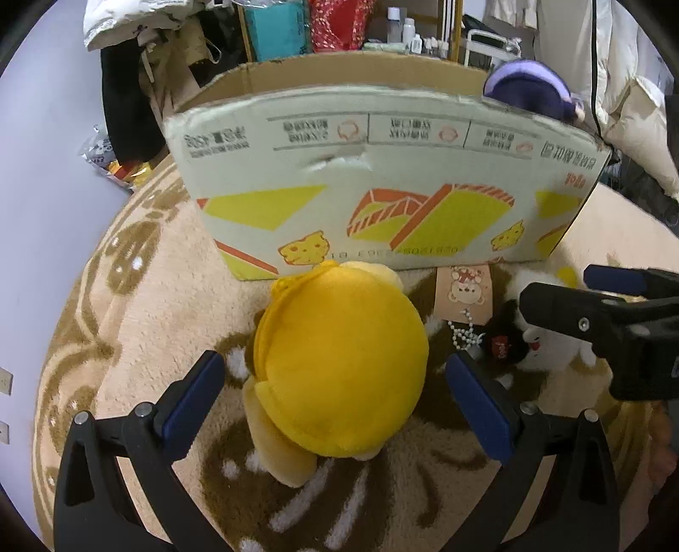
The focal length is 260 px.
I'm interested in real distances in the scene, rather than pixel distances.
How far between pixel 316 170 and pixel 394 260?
0.077m

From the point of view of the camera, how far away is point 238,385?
5.19 inches

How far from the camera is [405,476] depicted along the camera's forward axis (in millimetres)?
106

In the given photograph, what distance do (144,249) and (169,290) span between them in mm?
69

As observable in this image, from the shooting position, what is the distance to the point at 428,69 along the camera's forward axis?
16.3 cm

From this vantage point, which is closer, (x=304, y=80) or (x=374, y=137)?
(x=374, y=137)

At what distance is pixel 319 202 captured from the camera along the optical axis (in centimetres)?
11.3

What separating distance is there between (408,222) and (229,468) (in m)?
0.164

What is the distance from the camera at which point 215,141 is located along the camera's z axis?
0.081 meters

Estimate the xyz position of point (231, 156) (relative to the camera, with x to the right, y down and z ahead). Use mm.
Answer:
(-40, -46, 88)

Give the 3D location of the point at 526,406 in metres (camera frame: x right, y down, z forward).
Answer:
(0.062, 0.042, 0.060)

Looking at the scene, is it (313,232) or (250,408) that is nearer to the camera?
(250,408)

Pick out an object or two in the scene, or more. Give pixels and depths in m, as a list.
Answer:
- yellow plush [343, 374]: 0.093 m
- rug [127, 306]: 0.168 m
- cardboard box [382, 187]: 0.107 m

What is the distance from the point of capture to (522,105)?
8.1 cm

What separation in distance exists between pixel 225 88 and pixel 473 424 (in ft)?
0.724

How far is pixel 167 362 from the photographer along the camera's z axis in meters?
0.139

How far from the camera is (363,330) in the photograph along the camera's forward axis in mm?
105

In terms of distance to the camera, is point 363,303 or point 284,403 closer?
point 284,403
